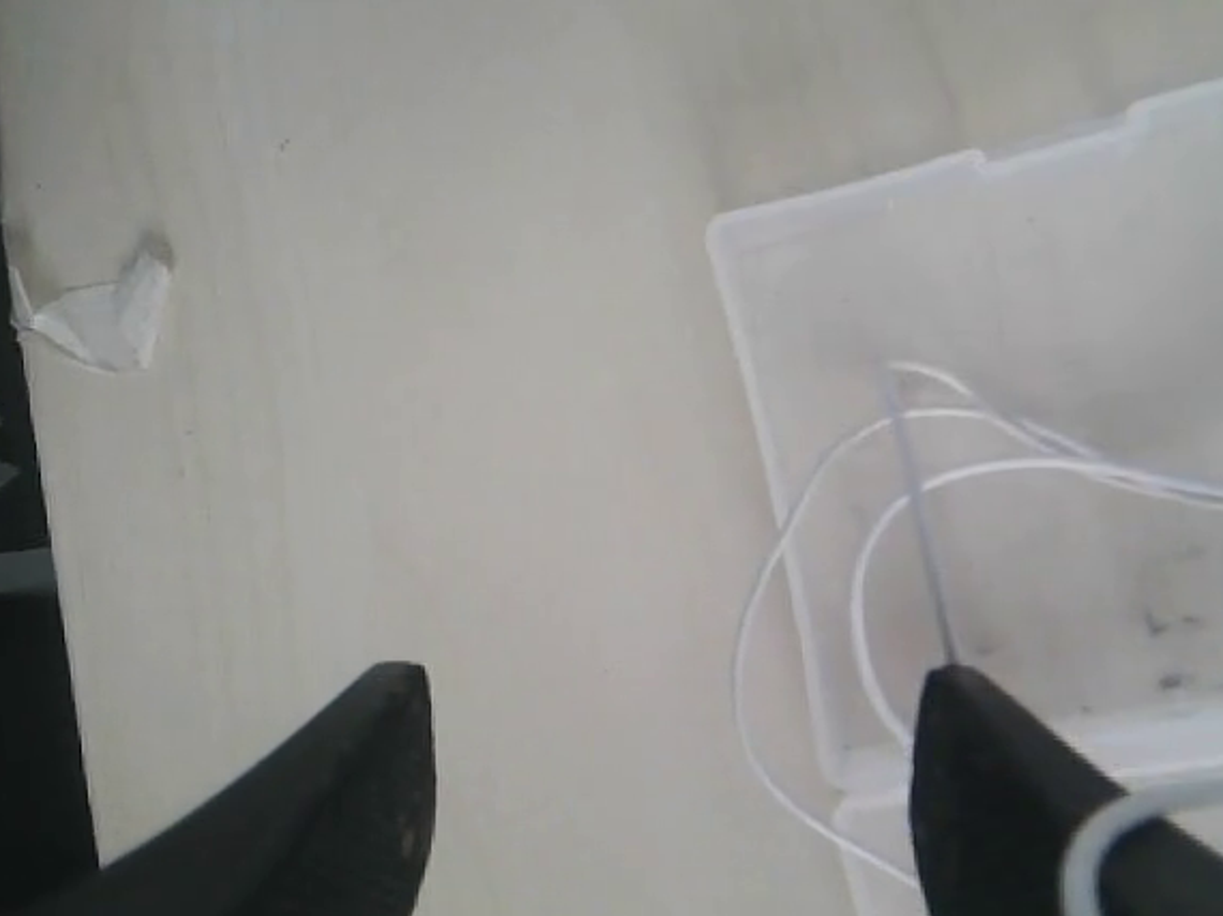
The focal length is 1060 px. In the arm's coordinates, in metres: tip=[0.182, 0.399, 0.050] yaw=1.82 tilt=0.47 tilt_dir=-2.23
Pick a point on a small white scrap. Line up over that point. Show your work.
Small white scrap: pixel (93, 318)
Spot straight below the gripper: (774, 637)
Offset right in the image ~ -0.146 m
Offset up in the image ~ 0.057 m
Image right, in the arm's axes = (cos(yaw), sin(yaw)) = (cos(1.82), sin(1.82)) = (-0.247, 0.969)
Image up, in the arm's axes = (-sin(yaw), cos(yaw)) = (-0.969, -0.247)
Move = offset right * image right + offset up * image up = -0.146 * (-0.247, 0.969) + 0.057 * (-0.969, -0.247) = (-0.019, -0.156) m
Goal = tip + move = (0.182, 0.399) + (-0.019, -0.156) = (0.163, 0.243) m
Length of the move = sqrt((-0.019)**2 + (-0.156)**2) = 0.157 m
Lined up before the move (within 0.02 m)? 0.157 >= 0.02, so no
